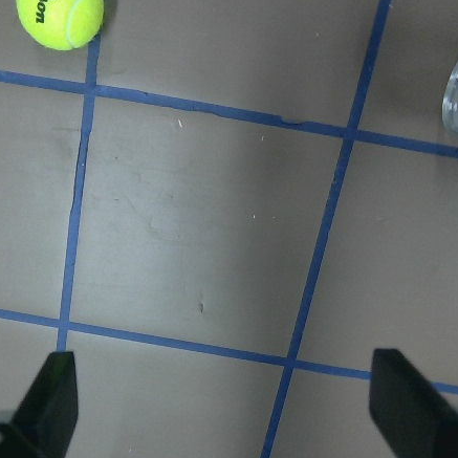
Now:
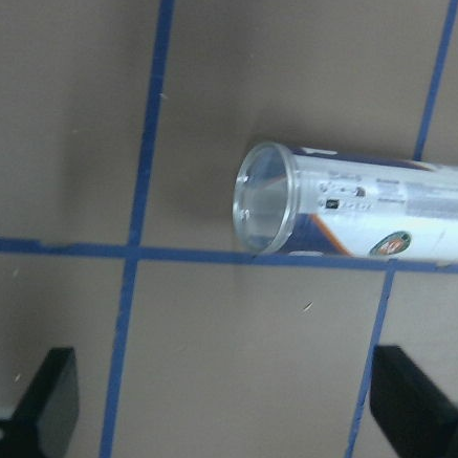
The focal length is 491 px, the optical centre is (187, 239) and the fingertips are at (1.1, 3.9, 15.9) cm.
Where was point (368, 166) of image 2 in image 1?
out of view
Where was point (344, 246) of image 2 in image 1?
out of view
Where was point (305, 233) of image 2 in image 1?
out of view
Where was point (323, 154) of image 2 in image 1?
out of view
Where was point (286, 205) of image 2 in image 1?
out of view
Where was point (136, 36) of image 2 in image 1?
out of view
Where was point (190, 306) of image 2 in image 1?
[393, 185]
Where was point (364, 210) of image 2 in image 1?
out of view
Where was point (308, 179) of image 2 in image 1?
out of view
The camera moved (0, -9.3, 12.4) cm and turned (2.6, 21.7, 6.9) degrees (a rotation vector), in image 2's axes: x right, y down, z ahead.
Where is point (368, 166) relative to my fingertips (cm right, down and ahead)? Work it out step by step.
In image 1: out of view, so can't triangulate
Estimated depth: about 33.9 cm
Right of the camera = (x - centre x) * depth / focal length = (368 - 187) * 33.9 / 491 = 12.5 cm
Down from the camera = (y - centre y) * depth / focal length = (166 - 239) * 33.9 / 491 = -5.0 cm
From the fingertips = (right, down, depth) - fingertips = (12.5, -5.0, 33.9) - (1.1, 3.9, 15.9) = (11.4, -8.9, 18.0) cm
Is that point where the fingertips would close? no
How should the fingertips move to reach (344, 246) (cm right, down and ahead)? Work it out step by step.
In image 1: out of view, so can't triangulate
Estimated depth: about 33.4 cm
Right of the camera = (x - centre x) * depth / focal length = (344 - 187) * 33.4 / 491 = 10.7 cm
Down from the camera = (y - centre y) * depth / focal length = (246 - 239) * 33.4 / 491 = 0.5 cm
From the fingertips = (right, down, depth) - fingertips = (10.7, 0.5, 33.4) - (1.1, 3.9, 15.9) = (9.6, -3.4, 17.5) cm
Is that point where the fingertips would close? no
